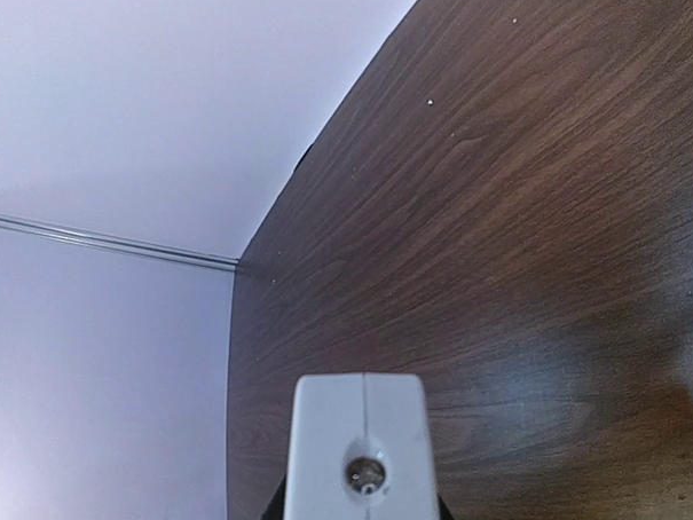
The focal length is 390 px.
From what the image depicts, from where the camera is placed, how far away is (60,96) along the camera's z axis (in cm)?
49.1

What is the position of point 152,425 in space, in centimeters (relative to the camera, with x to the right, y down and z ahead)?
(-45.9, 39.1, 78.5)

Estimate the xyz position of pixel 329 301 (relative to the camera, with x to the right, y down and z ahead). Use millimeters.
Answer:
(-19, 46, 430)

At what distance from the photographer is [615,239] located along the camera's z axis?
0.507ft

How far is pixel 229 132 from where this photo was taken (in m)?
0.617

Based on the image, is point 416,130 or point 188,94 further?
point 188,94

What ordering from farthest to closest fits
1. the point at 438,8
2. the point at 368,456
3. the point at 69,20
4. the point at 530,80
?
the point at 69,20 > the point at 438,8 > the point at 530,80 > the point at 368,456

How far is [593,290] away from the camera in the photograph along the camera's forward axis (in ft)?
0.530

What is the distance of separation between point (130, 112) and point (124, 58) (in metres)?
0.113

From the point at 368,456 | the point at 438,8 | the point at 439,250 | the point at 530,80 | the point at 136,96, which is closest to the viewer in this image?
the point at 368,456

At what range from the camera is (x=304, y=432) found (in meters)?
0.072

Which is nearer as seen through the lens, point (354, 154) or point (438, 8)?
point (438, 8)

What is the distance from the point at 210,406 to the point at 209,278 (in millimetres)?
336

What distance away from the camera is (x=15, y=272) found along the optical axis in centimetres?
74.3

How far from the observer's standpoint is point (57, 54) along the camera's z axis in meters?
0.420

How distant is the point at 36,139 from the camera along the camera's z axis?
22.09 inches

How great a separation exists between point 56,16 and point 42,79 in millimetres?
133

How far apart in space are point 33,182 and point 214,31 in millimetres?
591

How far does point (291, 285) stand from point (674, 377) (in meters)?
0.492

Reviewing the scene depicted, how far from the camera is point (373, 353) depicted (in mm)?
330

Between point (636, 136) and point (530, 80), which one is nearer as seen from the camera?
point (636, 136)

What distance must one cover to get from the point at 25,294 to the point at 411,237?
0.964m

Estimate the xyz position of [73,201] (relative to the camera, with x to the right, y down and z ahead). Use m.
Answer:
(-0.638, -0.138, 0.748)
